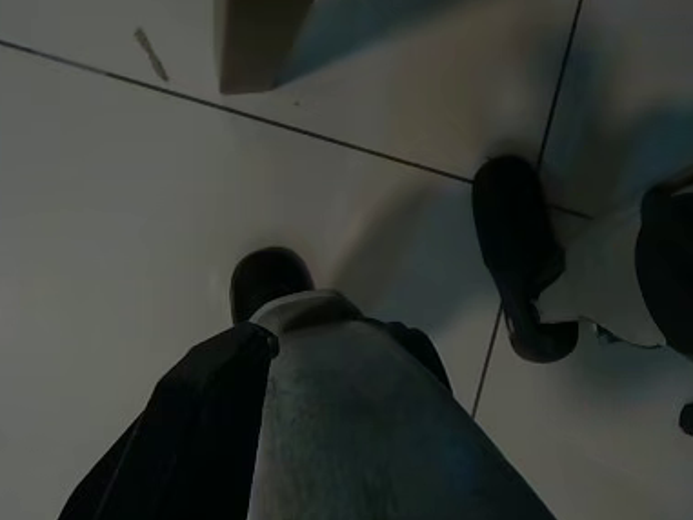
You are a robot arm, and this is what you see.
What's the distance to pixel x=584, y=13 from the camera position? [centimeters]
64.8 cm
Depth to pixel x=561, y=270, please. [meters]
0.554 m
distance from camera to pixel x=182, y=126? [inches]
24.5 in
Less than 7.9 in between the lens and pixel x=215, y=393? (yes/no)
yes
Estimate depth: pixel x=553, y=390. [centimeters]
68.7 cm
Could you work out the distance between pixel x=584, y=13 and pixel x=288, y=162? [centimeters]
29.9 cm
